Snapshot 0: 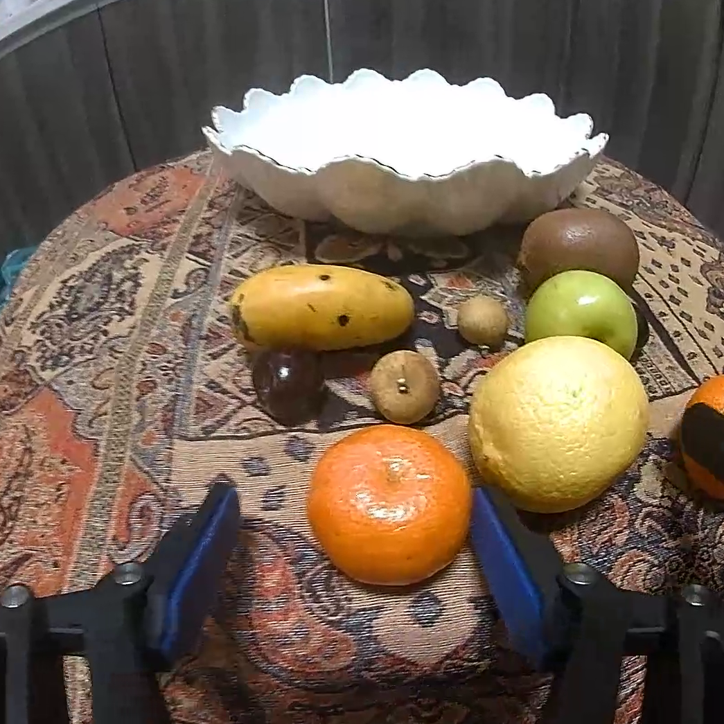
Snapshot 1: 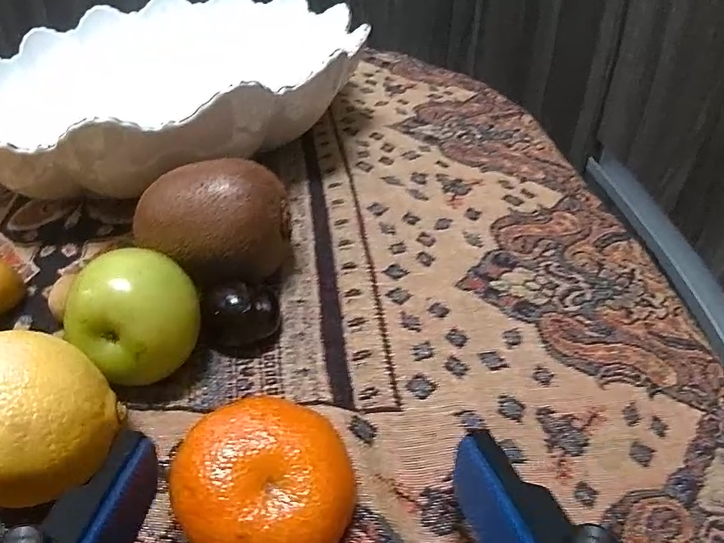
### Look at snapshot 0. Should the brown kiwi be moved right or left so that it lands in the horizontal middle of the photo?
left

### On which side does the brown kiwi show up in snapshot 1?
left

